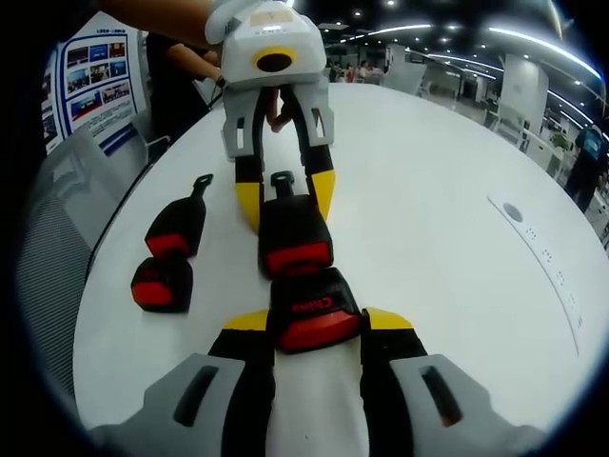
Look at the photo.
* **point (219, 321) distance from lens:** 12.0cm.
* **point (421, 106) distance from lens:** 68.5cm.
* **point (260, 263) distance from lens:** 15.6cm.
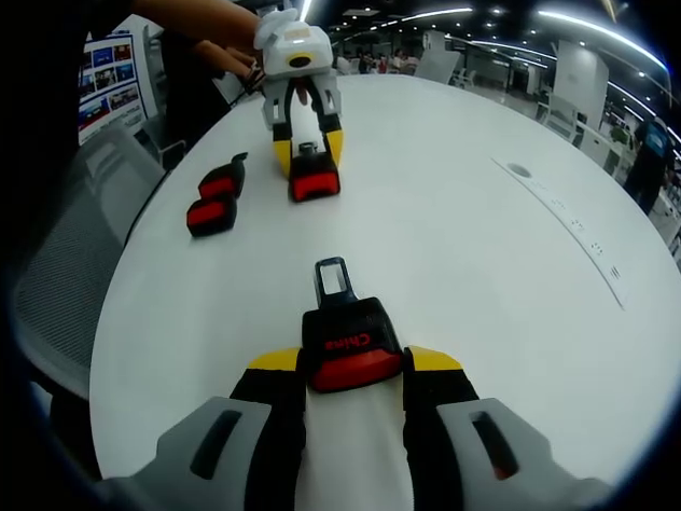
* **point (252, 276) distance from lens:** 17.1cm.
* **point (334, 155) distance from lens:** 25.8cm.
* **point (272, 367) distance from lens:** 8.5cm.
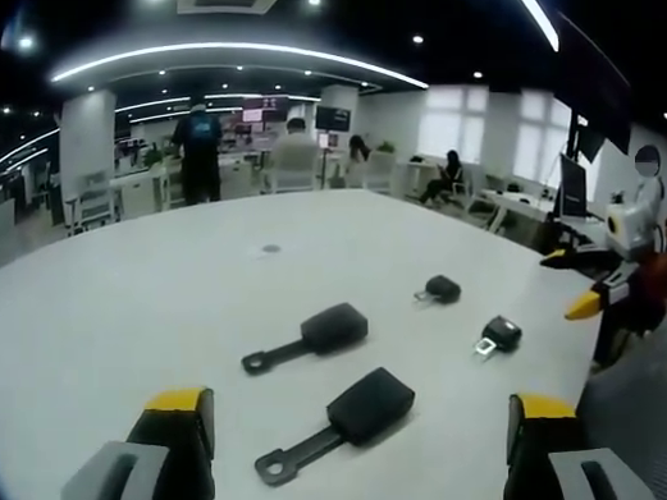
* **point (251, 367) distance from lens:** 26.7cm.
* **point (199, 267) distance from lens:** 48.7cm.
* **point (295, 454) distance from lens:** 17.7cm.
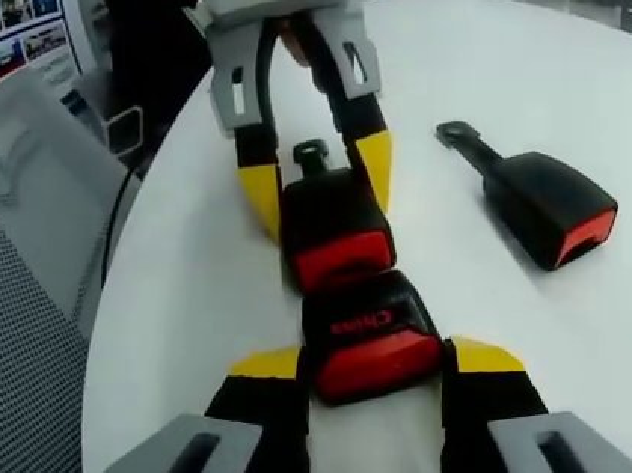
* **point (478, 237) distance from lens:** 15.2cm.
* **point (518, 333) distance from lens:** 11.1cm.
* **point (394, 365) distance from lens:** 10.7cm.
